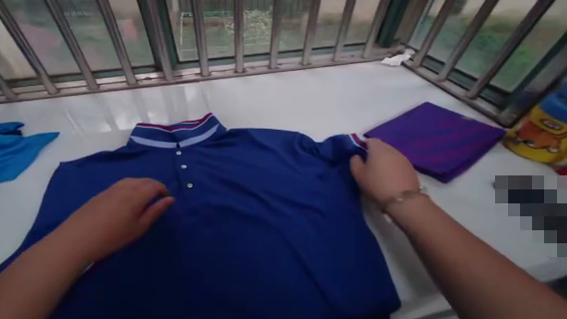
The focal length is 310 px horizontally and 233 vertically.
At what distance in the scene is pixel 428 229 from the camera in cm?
43.4

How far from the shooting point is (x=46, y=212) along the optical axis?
0.51 metres

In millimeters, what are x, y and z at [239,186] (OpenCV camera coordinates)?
(-80, 59, 577)

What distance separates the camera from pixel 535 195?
24.47 inches

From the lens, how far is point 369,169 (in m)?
0.51

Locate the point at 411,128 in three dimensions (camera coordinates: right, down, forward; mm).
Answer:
(257, -90, 678)

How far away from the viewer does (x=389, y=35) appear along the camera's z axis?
95.1 cm

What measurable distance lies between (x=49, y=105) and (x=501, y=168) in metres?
1.03

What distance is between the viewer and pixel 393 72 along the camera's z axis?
2.831ft

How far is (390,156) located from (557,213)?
12.26 inches

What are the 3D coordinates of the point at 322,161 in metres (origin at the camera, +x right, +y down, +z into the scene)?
(0.071, 0.001, 0.631)

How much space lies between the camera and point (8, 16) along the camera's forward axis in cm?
48.3

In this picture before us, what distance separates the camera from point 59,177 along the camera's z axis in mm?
553

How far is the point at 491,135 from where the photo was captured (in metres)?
0.70
